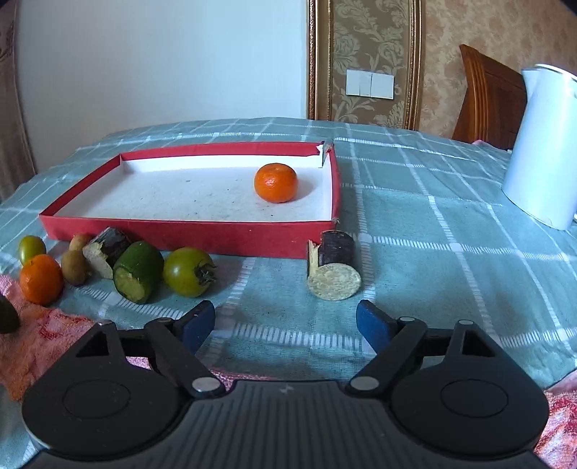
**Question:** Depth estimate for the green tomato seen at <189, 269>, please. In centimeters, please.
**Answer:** Estimated at 16.0 centimeters.

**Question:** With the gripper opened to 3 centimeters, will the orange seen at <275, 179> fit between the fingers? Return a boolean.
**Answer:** false

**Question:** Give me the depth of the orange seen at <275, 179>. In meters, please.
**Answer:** Maybe 0.257 meters.

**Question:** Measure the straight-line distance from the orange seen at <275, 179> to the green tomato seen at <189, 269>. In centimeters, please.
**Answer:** I get 13.3 centimeters.

